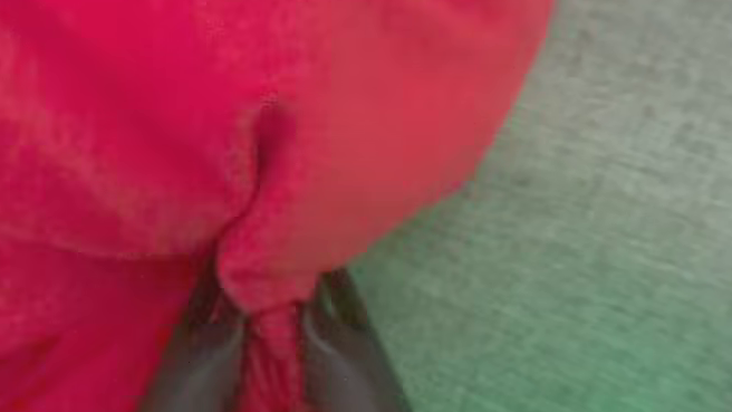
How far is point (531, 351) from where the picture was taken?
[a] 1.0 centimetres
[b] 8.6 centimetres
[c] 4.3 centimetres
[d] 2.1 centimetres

b

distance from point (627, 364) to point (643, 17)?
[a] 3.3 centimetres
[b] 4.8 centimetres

b

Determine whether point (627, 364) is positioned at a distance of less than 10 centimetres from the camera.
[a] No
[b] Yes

b

